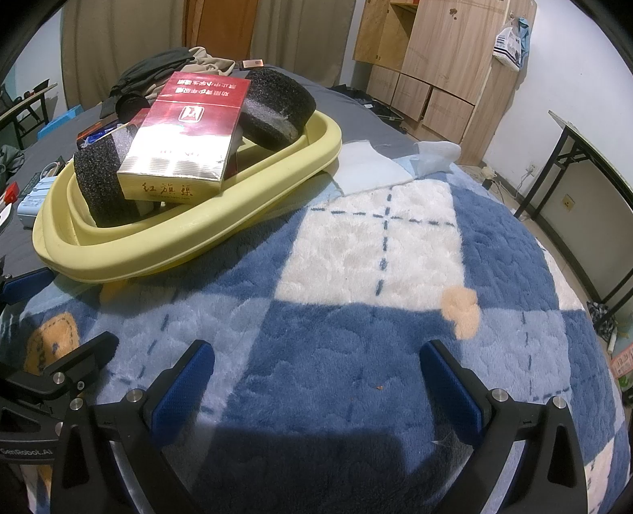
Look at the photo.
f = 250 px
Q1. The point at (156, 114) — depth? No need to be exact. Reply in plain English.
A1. The point at (156, 114) lies at roughly 12 cm from the camera.

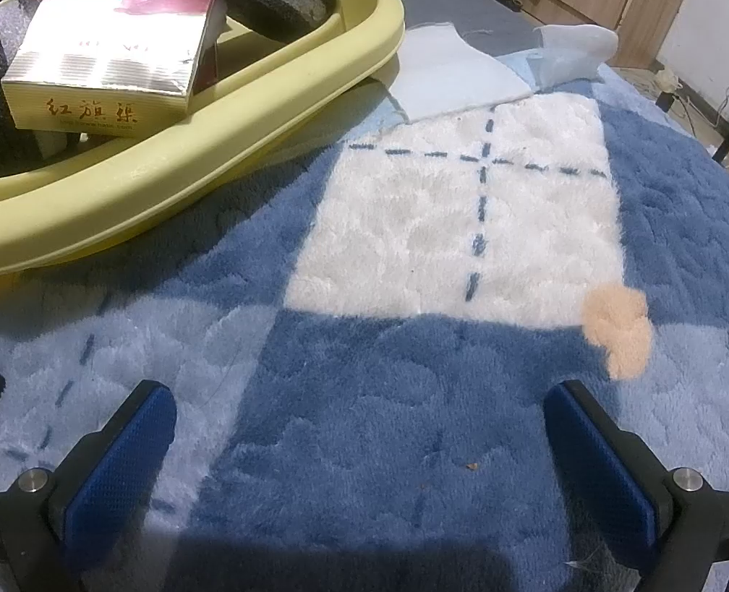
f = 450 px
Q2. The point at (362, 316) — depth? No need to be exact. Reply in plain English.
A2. The point at (362, 316) lies at roughly 15 cm from the camera.

